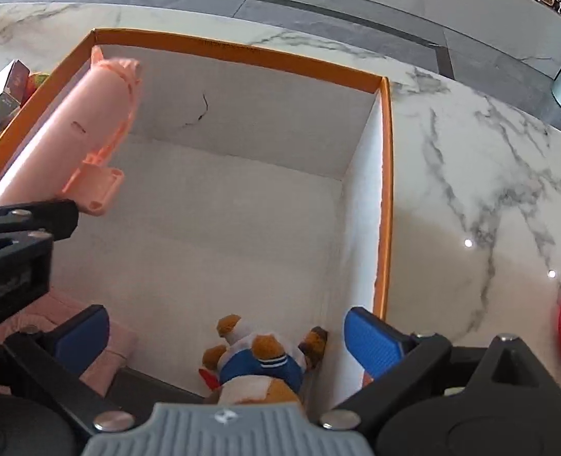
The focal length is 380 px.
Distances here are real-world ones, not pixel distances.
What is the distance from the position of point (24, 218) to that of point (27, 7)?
1.904 feet

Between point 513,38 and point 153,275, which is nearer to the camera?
point 153,275

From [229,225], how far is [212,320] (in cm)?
7.5

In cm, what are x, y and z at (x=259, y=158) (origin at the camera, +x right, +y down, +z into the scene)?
(-1.7, -5.9, 32.4)

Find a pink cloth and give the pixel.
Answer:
(112, 345)

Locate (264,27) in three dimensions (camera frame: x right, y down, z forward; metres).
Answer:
(-0.014, -0.257, 0.449)

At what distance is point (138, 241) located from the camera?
10.80 inches

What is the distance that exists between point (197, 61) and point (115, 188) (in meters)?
0.126

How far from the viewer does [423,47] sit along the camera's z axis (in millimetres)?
1238

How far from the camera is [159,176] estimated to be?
1.003 ft

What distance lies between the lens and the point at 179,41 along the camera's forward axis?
0.237 m

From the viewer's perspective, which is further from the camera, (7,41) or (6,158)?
(7,41)

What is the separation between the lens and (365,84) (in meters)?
0.244

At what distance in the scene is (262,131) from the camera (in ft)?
0.989

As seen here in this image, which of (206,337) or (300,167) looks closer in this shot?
(206,337)

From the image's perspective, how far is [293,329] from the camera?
0.261m

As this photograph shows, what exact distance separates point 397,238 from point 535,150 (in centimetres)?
27.6

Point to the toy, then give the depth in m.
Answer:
(81, 140), 0.163 m

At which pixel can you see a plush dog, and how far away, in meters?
[261,366], 0.180 meters

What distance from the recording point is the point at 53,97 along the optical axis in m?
0.205
